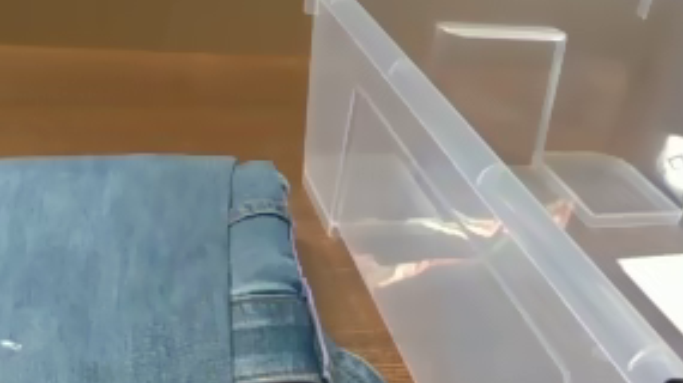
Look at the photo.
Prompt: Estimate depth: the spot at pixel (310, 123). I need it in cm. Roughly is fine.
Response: I'd say 45 cm.

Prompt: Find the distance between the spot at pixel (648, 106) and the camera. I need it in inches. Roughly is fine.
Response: Estimated at 21 in.

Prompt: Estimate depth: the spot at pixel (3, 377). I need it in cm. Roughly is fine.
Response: Roughly 27 cm from the viewpoint.

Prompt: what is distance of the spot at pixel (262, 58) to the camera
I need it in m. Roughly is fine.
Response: Maybe 0.63 m.

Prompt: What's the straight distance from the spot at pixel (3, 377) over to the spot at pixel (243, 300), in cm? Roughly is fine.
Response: Approximately 9 cm.

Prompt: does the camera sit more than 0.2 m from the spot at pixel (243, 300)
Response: Yes.

